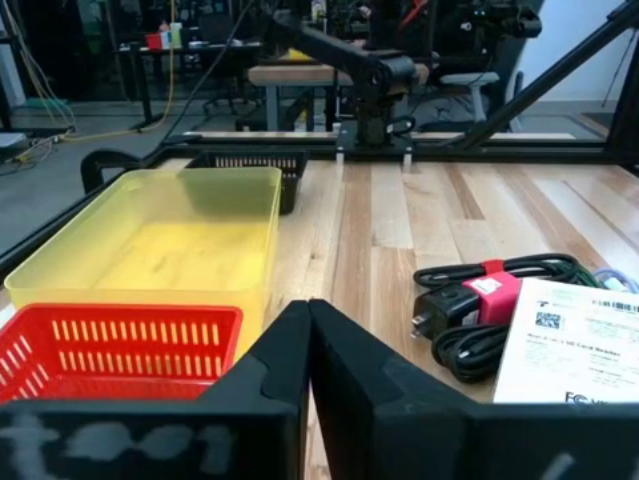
Query: Do I correct left or right to get aligned with the black plug adapter seen at [449, 302]? Reply in plain English.
Result: For the black plug adapter seen at [449, 302], it's right.
Query: How far must the jaws travel forward to reach the level of the black plug adapter seen at [449, 302]? Reply in plain English.
Result: About 18.4cm.
